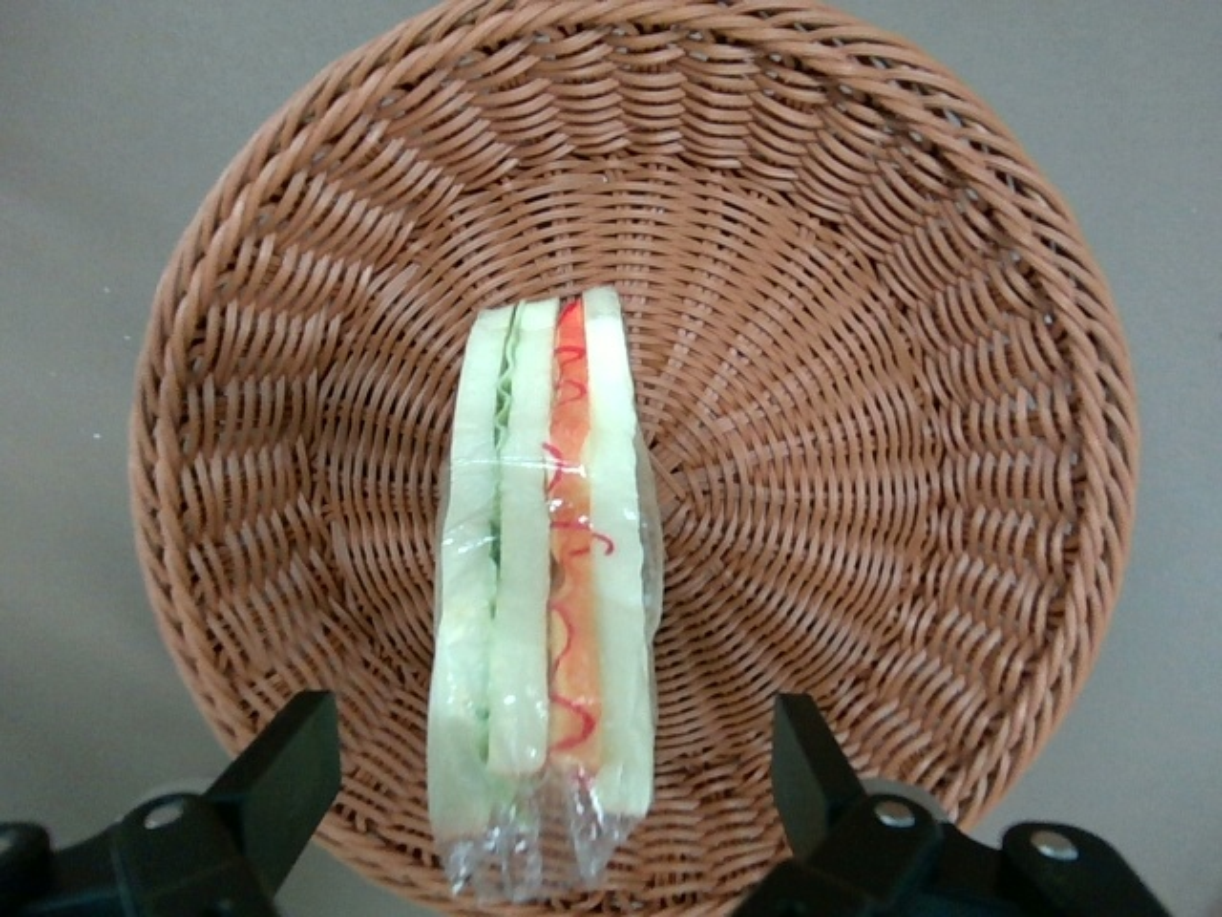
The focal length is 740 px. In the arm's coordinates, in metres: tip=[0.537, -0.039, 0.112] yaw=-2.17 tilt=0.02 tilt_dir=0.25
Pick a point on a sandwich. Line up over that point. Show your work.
Sandwich: at (547, 572)
Where the gripper would land: (561, 705)
Gap right in the picture: about -0.004 m
Gap up in the picture: about 0.026 m
Picture right, in the arm's axes = (cos(yaw), sin(yaw)) = (cos(-2.17), sin(-2.17)) = (-0.564, -0.826)
Picture up, in the arm's axes = (-sin(yaw), cos(yaw)) = (0.826, -0.564)
Move = gap right * picture right + gap up * picture up = -0.004 * (-0.564, -0.826) + 0.026 * (0.826, -0.564) = (0.024, -0.011) m
Goal = tip + move = (0.537, -0.039) + (0.024, -0.011) = (0.561, -0.050) m
Distance to move = sqrt(0.024^2 + (-0.011)^2) = 0.026 m
Lined up before moving (within 0.02 m)? 0.026 >= 0.02, so no
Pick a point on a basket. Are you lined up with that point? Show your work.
Basket: at (919, 381)
Where the gripper would land: (561, 705)
Gap right in the picture: about 0.115 m
Gap up in the picture: about 0.068 m
Picture right, in the arm's axes = (cos(yaw), sin(yaw)) = (cos(-2.17), sin(-2.17)) = (-0.564, -0.826)
Picture up, in the arm's axes = (-sin(yaw), cos(yaw)) = (0.826, -0.564)
Move = gap right * picture right + gap up * picture up = 0.115 * (-0.564, -0.826) + 0.068 * (0.826, -0.564) = (-0.009, -0.133) m
Goal = tip + move = (0.537, -0.039) + (-0.009, -0.133) = (0.528, -0.172) m
Distance to move = sqrt((-0.009)^2 + (-0.133)^2) = 0.133 m
Lined up (within 0.02 m)? 0.133 >= 0.02, so no
